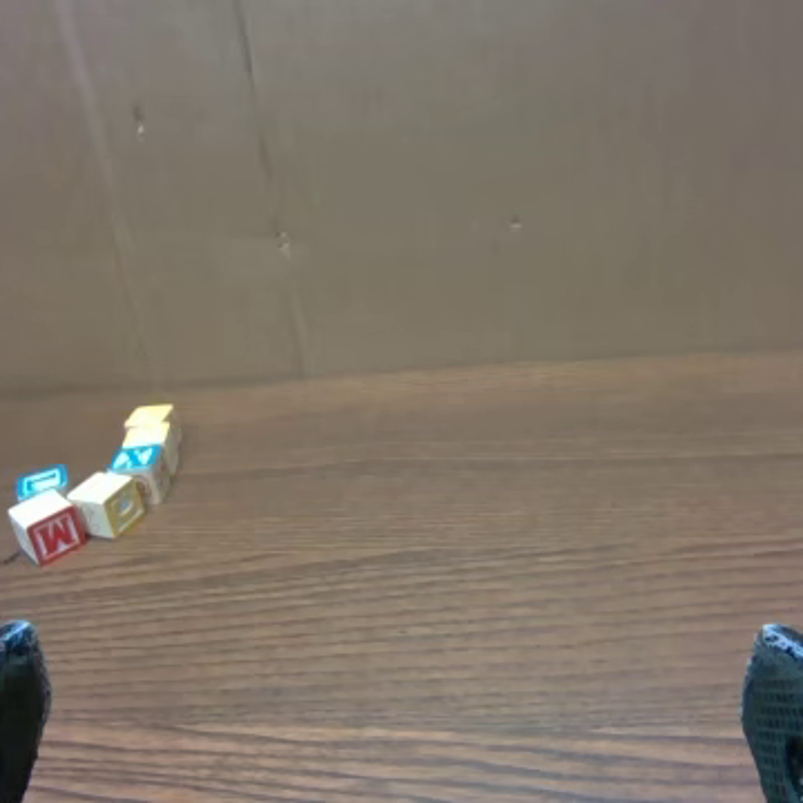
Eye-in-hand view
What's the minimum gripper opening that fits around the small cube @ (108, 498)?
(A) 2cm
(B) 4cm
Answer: (B) 4cm
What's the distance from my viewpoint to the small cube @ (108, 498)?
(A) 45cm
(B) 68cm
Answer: (A) 45cm
